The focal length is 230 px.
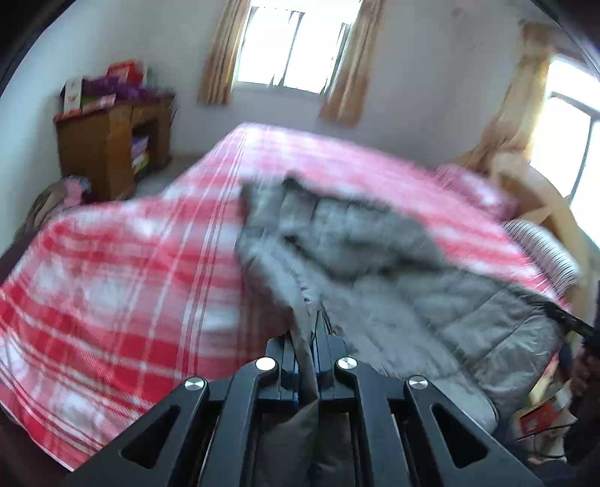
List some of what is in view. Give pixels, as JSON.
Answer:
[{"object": "wooden cabinet", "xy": [104, 150]}, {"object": "wooden headboard", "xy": [540, 195]}, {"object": "grey quilted jacket", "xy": [375, 262]}, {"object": "curtained window", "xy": [288, 49]}]

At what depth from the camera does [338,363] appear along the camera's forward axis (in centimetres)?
7.8

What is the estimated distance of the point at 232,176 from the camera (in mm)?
581

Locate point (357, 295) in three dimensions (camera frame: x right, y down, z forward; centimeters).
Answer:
(5.9, 4.0, 24.1)

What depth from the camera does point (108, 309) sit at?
0.659 ft

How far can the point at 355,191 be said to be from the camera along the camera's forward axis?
27.26 inches

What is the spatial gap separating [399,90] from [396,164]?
4.071 ft

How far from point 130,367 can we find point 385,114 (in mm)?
2638

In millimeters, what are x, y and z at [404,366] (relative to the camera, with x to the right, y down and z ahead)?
(94, 99, 180)

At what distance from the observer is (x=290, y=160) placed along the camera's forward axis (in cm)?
80.7

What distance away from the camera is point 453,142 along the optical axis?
178.1cm

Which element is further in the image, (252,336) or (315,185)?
(315,185)

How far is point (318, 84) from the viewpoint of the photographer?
1.847m

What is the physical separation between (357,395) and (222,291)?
0.790 feet

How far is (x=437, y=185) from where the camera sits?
1.235 m

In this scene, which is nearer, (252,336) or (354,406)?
(354,406)

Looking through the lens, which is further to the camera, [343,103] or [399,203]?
[343,103]

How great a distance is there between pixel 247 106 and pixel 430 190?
6.062 ft
